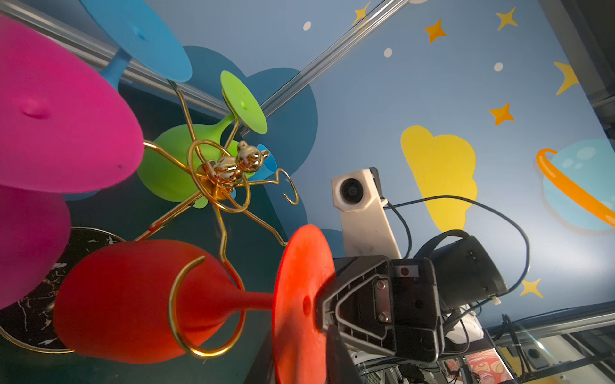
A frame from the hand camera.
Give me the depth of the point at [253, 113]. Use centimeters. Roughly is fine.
The depth is 27 cm.

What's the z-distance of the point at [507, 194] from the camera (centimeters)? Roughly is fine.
Maybe 65 cm.

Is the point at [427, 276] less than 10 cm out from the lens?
No

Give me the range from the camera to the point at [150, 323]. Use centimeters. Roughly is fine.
It's 13 cm away.

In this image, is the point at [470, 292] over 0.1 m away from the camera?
Yes

